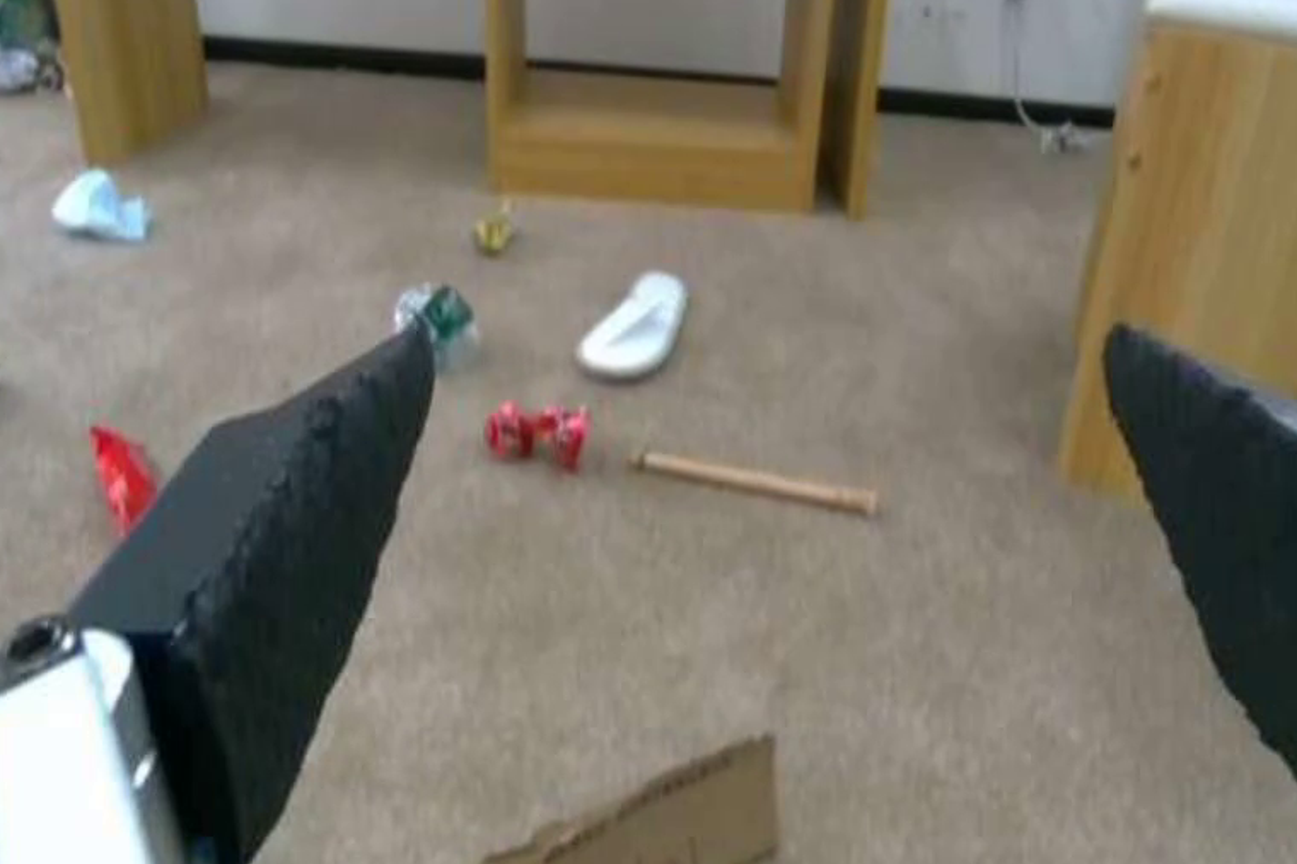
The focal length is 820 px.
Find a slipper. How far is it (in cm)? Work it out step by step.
Pixel: (632, 344)
Endpoints: (616, 310), (668, 357)
Apparent size = √((668 - 616)² + (357 - 310)²) = 70 px
Real size ≈ 9.2 cm
Depth = focal length · real size / apparent size = 820 · 9.2 / 70 = 107.8 cm
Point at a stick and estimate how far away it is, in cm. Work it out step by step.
Pixel: (700, 472)
Endpoints: (632, 461), (878, 504)
Apparent size = √((878 - 632)² + (504 - 461)²) = 250 px
Real size ≈ 26.5 cm
Depth = focal length · real size / apparent size = 820 · 26.5 / 250 = 86.9 cm
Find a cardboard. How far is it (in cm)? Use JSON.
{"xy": [700, 822], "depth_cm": 54.8}
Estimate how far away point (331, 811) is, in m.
0.574
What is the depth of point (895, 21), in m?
2.034
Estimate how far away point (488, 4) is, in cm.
137.3
